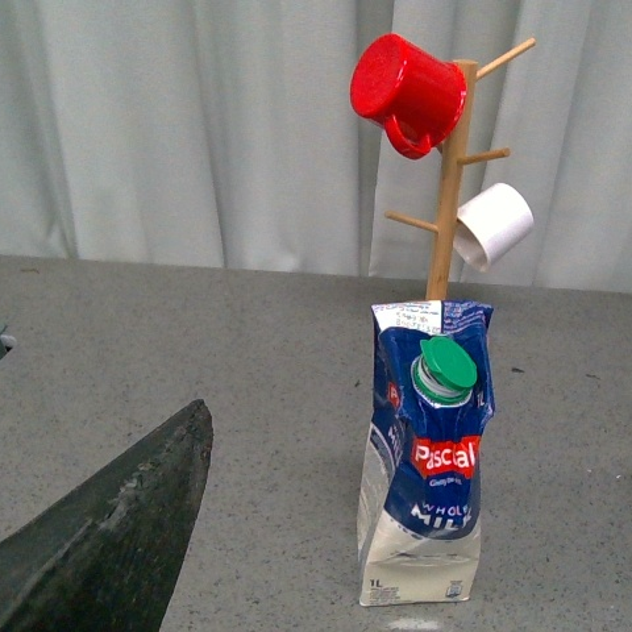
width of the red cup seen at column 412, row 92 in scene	9 cm
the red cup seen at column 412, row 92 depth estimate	40 cm
